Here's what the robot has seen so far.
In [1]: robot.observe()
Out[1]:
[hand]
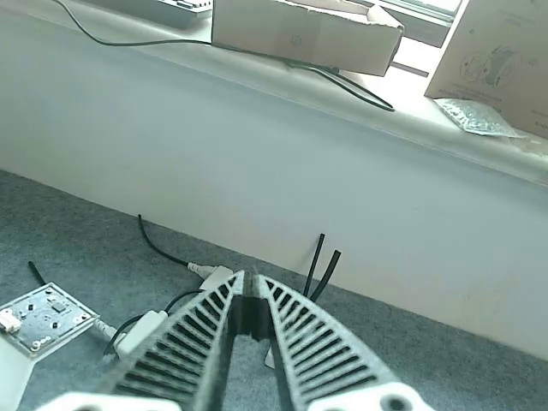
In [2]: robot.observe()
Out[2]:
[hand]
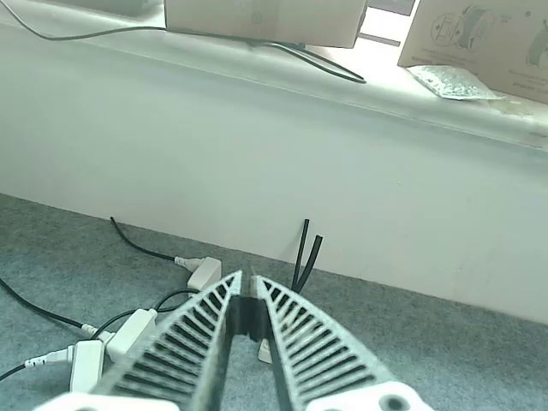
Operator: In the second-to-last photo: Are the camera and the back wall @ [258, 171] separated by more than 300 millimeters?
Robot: yes
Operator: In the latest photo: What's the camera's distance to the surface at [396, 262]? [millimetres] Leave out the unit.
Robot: 498
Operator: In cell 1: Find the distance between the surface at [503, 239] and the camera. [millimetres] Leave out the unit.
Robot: 442
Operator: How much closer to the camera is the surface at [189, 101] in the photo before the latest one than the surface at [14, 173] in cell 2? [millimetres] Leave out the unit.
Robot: 74
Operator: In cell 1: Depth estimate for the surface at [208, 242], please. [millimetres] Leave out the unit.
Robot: 548
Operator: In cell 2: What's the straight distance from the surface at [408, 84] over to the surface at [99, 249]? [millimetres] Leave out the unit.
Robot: 406
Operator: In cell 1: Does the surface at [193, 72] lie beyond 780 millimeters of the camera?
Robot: no
